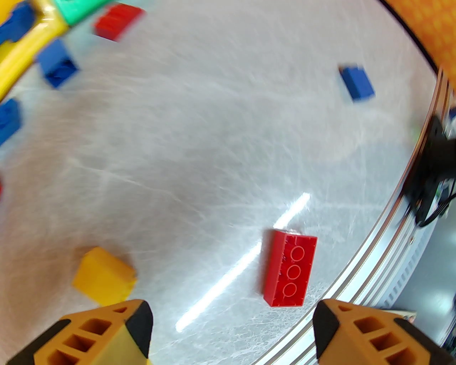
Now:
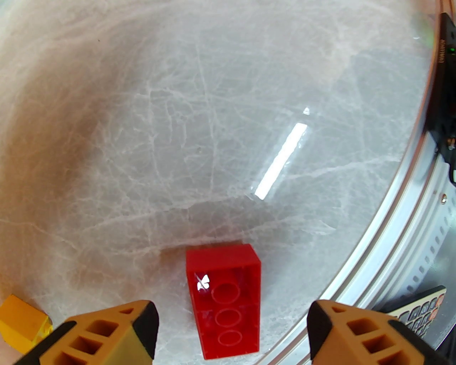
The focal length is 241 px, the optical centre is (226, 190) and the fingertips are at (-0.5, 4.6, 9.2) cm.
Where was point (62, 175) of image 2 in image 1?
[211, 169]
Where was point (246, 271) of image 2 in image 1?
[310, 241]
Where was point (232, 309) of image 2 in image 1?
[297, 265]
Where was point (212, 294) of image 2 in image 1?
[291, 253]
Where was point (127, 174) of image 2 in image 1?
[254, 181]
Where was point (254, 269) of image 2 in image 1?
[314, 241]
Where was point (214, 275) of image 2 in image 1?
[294, 241]
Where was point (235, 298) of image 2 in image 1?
[301, 258]
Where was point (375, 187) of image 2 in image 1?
[368, 222]
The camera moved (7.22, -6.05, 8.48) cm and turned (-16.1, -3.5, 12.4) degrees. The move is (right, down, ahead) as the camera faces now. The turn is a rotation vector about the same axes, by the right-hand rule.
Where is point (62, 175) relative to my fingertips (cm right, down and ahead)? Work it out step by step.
Same point in image 1: (211, 169)
Lens distortion: too large to triangulate
Depth ~ 9.7 cm
Right of the camera ~ -8.2 cm
Down from the camera ~ -0.7 cm
Offset = (right, down, depth) - fingertips = (-8.2, -0.7, 9.7) - (-0.5, 4.6, 9.2) = (-7.7, -5.3, 0.5) cm
Between the fingers? no
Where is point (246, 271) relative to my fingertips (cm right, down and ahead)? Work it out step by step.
Same point in image 1: (310, 241)
Lens distortion: small
Corrected for the turn = (310, 241) rotated by (16.1, 3.5, -12.4) degrees = (328, 152)
Disparity in y = 152 - 271 = -119 px
Pixels from centre = 152 - 190 = -38 px
Depth = (focal length * move down - pixels from centre * move ahead) / disparity = (241 * (-6.05) - (-38) * 8.48) / (-119) = (-1458.05 - (-322.24)) / (-119) = -1135.81 / (-119) = 9.5 cm
Right of the camera ~ 0.8 cm
Down from the camera ~ 3.4 cm
Offset = (right, down, depth) - fingertips = (0.8, 3.4, 9.5) - (-0.5, 4.6, 9.2) = (1.3, -1.2, 0.3) cm
Between the fingers? maybe
